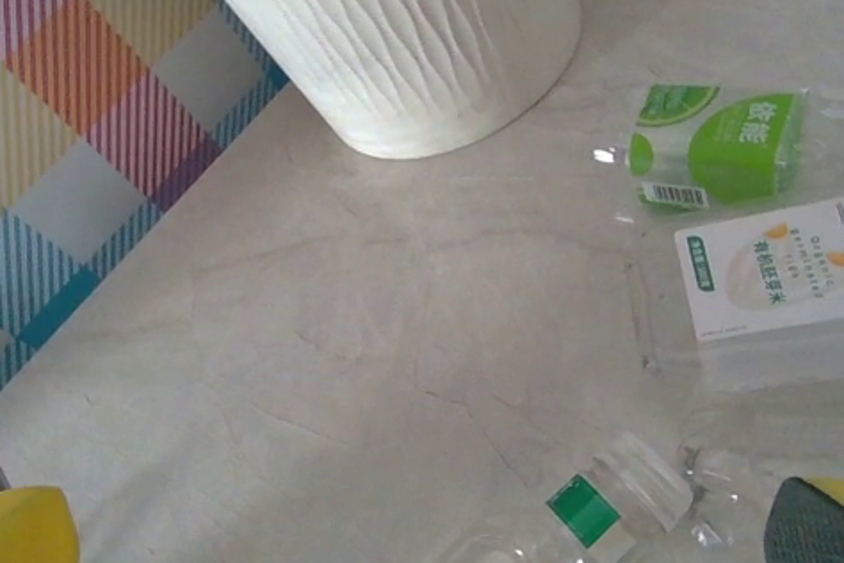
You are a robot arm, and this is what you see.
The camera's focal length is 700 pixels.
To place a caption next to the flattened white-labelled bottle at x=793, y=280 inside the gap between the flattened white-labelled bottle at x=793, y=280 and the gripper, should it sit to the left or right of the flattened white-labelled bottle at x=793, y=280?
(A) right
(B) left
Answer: B
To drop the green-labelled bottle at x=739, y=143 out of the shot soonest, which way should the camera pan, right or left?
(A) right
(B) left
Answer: B
